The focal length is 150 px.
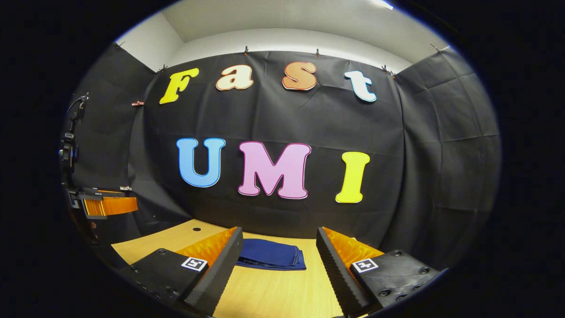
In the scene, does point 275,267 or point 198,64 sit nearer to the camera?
point 275,267

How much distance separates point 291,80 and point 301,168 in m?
0.600

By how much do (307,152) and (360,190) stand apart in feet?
1.310

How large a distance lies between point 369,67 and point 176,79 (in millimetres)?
1477

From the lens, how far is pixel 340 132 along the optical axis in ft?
2.517

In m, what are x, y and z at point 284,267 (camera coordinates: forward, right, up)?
(0.472, 0.012, -0.515)

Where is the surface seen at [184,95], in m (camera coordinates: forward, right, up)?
(0.772, -0.669, 0.503)

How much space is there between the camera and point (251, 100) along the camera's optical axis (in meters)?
0.794

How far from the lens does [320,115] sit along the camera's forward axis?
0.775 meters

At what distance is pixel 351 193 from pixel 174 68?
5.412ft

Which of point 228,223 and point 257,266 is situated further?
point 228,223

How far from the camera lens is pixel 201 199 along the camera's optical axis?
0.813 meters

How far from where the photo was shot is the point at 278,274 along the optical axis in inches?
16.80

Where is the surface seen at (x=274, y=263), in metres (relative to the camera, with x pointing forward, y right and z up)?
(0.487, -0.030, -0.502)

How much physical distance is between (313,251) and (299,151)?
0.596m

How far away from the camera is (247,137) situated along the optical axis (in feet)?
2.612

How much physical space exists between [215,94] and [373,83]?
42.63 inches

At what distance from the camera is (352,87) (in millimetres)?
781

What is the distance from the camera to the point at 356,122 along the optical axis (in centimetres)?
76.9

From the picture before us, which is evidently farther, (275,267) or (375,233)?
(375,233)

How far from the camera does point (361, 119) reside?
77.0cm
